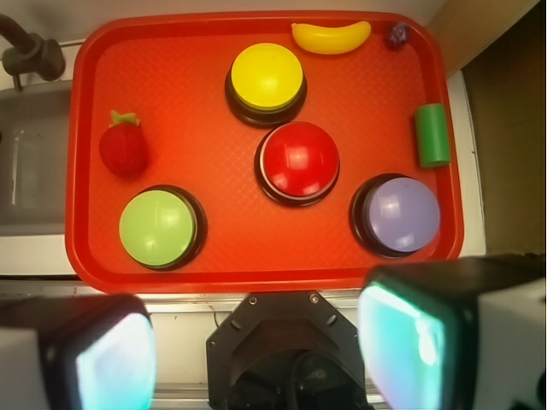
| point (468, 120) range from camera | 31.4 cm |
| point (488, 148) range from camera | 29.5 cm |
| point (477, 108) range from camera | 30.5 cm |
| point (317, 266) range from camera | 28.9 cm |
